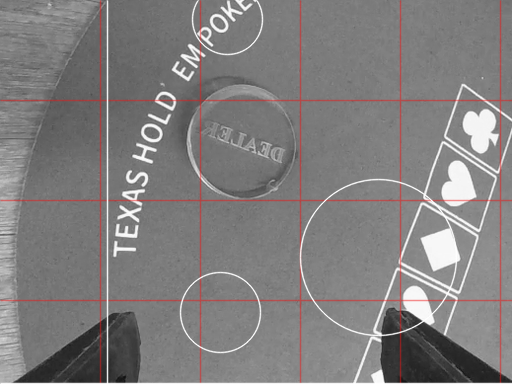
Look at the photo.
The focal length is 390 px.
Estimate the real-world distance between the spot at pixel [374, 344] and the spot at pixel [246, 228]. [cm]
11.0
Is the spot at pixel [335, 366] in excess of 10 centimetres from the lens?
Yes
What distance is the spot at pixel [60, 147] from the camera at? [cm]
18.2
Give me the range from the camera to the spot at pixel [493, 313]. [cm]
26.8
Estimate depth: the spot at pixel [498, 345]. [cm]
26.9
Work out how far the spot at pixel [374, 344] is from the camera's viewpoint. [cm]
23.5
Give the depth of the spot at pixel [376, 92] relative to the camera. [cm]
24.2
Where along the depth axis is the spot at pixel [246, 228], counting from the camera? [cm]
21.1
